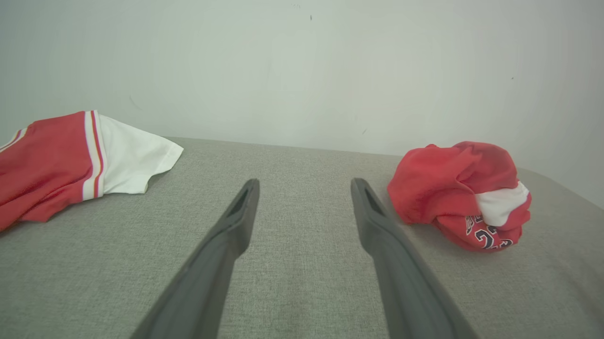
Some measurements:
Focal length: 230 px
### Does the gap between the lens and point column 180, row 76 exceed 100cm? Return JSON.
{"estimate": false}

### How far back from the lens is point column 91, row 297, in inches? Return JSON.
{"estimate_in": 6.7}

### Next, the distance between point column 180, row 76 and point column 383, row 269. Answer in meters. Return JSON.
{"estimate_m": 0.614}

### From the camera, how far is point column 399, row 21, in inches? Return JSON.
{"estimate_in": 20.4}

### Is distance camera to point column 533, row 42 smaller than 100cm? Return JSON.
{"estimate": true}

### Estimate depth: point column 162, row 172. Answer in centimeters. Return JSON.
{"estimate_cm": 31.3}

